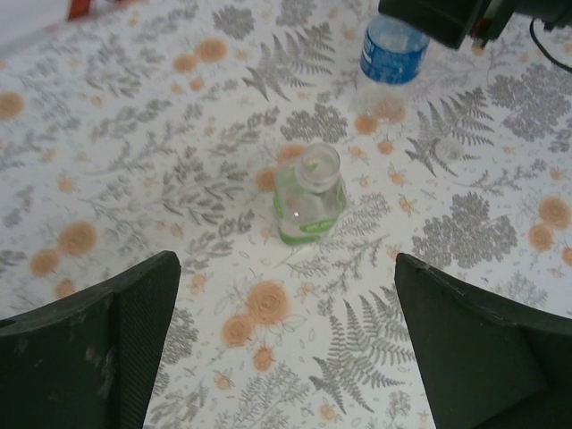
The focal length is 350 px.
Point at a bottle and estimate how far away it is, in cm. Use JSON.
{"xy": [310, 188], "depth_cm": 26.5}
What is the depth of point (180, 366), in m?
0.351
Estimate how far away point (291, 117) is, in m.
0.446
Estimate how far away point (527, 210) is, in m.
0.424
